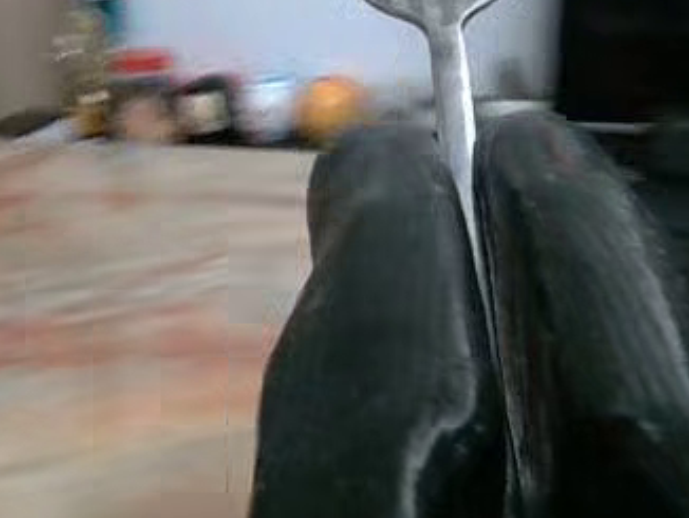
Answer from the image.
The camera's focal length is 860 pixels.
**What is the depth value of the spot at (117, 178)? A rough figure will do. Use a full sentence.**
The distance from the camera to the spot at (117, 178) is 32 inches.

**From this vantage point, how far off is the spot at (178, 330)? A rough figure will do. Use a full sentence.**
The z-distance from the camera to the spot at (178, 330) is 19 inches.

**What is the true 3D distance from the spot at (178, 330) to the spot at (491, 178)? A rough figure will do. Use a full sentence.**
Taking depth into account, the spot at (178, 330) and the spot at (491, 178) are 16 inches apart.

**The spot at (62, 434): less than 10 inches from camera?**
no

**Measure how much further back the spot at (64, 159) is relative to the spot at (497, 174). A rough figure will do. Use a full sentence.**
Taking the spot at (497, 174) as the reference, the spot at (64, 159) is farther away by 31 inches.

